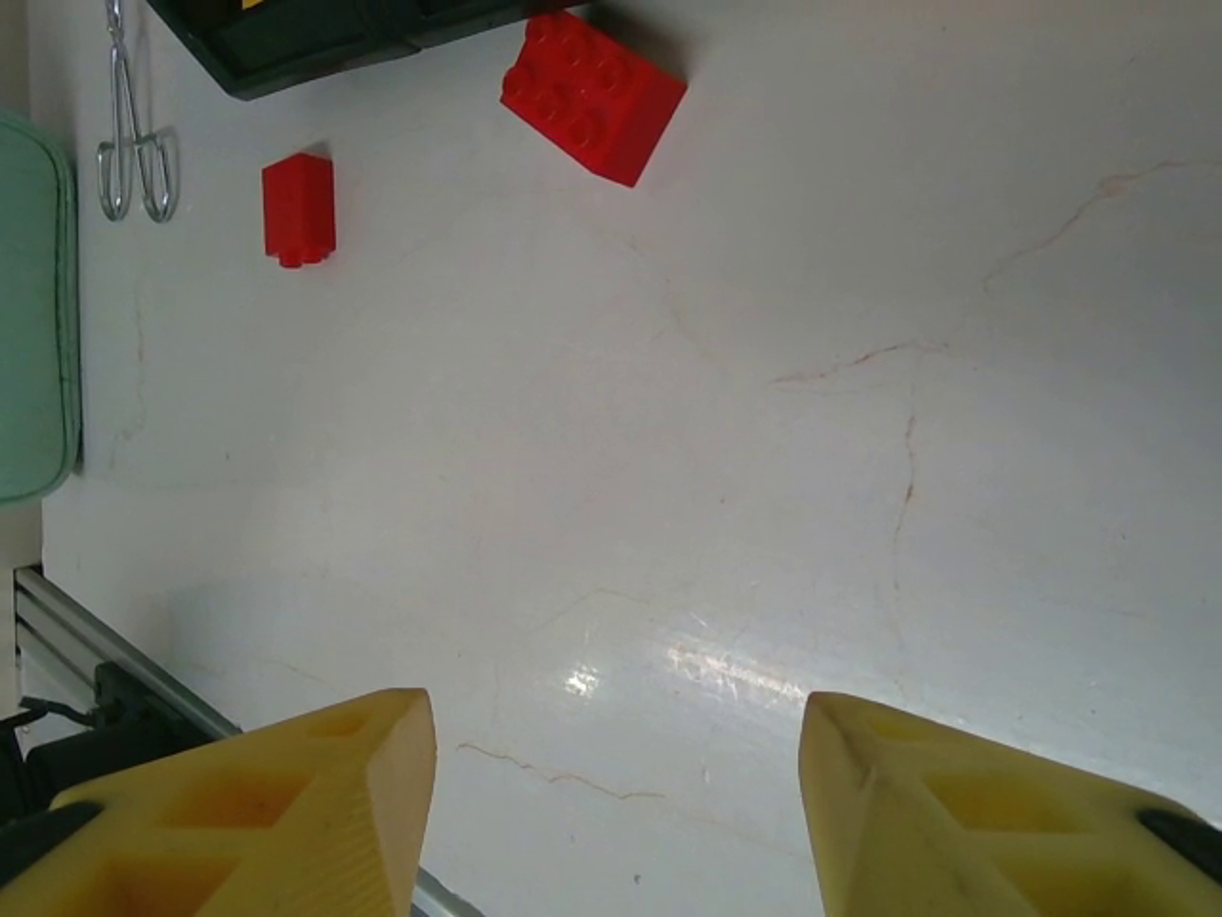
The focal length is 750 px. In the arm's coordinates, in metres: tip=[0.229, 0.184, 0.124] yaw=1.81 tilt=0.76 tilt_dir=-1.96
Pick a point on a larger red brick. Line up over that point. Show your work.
Larger red brick: pixel (592, 96)
Going straight down, the gripper lands at: (897, 577)
Offset right in the picture ≈ -0.078 m
Offset up in the picture ≈ 0.127 m
Picture right, in the arm's axes = (cos(yaw), sin(yaw)) = (cos(1.81), sin(1.81)) = (-0.237, 0.972)
Picture up, in the arm's axes = (-sin(yaw), cos(yaw)) = (-0.972, -0.237)
Move = offset right × picture right + offset up × picture up = -0.078 × (-0.237, 0.972) + 0.127 × (-0.972, -0.237) = (-0.105, -0.106) m
Target = tip + move = (0.229, 0.184) + (-0.105, -0.106) = (0.124, 0.078) m
Distance to move = √((-0.105)² + (-0.106)²) = 0.149 m
Lined up before the move (within 0.02 m)? 0.149 ≥ 0.02, so no
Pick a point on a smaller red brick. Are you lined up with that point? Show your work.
Smaller red brick: pixel (296, 207)
Going straight down, the gripper lands at: (897, 577)
Offset right in the picture ≈ -0.243 m
Offset up in the picture ≈ 0.126 m
Picture right, in the arm's axes = (cos(yaw), sin(yaw)) = (cos(1.81), sin(1.81)) = (-0.237, 0.972)
Picture up, in the arm's axes = (-sin(yaw), cos(yaw)) = (-0.972, -0.237)
Move = offset right × picture right + offset up × picture up = -0.243 × (-0.237, 0.972) + 0.126 × (-0.972, -0.237) = (-0.065, -0.266) m
Target = tip + move = (0.229, 0.184) + (-0.065, -0.266) = (0.164, -0.082) m
Distance to move = √((-0.065)² + (-0.266)²) = 0.274 m
Lined up (within 0.02 m)? 0.274 ≥ 0.02, so no
